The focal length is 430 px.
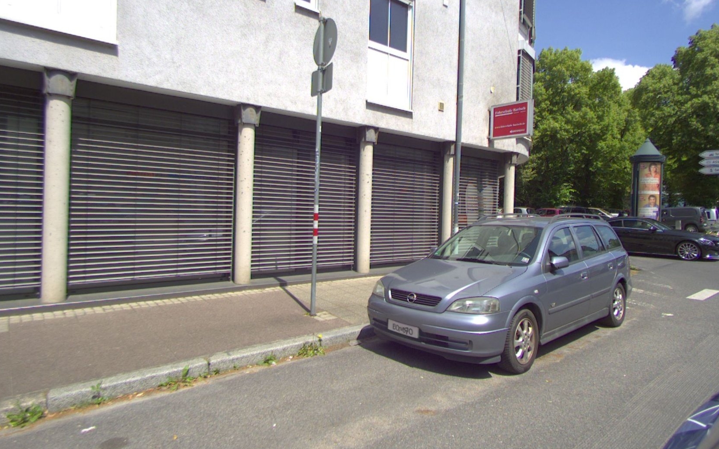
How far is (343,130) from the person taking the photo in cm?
803

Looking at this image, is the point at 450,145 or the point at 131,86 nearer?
the point at 131,86

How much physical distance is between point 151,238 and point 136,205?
1.64 feet

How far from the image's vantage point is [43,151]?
522cm

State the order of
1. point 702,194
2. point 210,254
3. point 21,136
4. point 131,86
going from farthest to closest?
1. point 702,194
2. point 210,254
3. point 131,86
4. point 21,136

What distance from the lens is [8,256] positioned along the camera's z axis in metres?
5.25

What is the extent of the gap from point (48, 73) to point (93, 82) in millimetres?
560

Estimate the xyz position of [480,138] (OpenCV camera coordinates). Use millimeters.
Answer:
(2865, -1970, 10169)

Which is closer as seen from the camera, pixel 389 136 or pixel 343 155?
pixel 343 155

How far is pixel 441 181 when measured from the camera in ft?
32.9

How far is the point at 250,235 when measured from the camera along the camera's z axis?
7059 millimetres

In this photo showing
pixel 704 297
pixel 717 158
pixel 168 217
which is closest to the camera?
pixel 168 217

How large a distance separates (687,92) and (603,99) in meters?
10.3

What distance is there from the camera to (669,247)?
49.2ft

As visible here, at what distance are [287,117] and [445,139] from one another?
3.98m

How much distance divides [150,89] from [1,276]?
2876 millimetres

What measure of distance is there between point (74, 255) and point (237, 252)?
6.96ft

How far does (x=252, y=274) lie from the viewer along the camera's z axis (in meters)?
7.16

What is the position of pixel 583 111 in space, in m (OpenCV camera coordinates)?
(19.42, -9.43, 37.29)

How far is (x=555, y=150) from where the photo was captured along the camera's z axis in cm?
3905

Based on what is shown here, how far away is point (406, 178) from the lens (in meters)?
9.44

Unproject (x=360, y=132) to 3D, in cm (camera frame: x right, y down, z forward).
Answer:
(2, -168, 815)

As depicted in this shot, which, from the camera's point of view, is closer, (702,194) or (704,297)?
(704,297)
